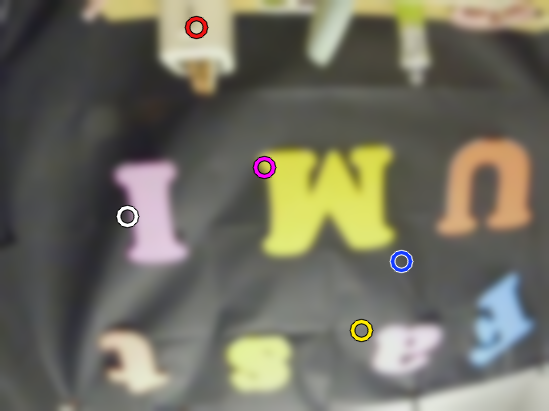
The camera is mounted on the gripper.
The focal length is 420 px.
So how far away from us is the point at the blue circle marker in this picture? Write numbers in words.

One hundred thirteen centimetres.

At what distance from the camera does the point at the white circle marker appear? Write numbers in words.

One hundred six centimetres.

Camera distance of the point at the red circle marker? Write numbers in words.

Sixty-two centimetres.

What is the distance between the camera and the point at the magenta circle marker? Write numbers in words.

One hundred five centimetres.

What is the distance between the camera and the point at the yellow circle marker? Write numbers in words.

One hundred nineteen centimetres.

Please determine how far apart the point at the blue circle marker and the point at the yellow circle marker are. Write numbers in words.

Twenty-eight centimetres.

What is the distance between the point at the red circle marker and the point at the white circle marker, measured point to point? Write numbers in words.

Sixty-four centimetres.

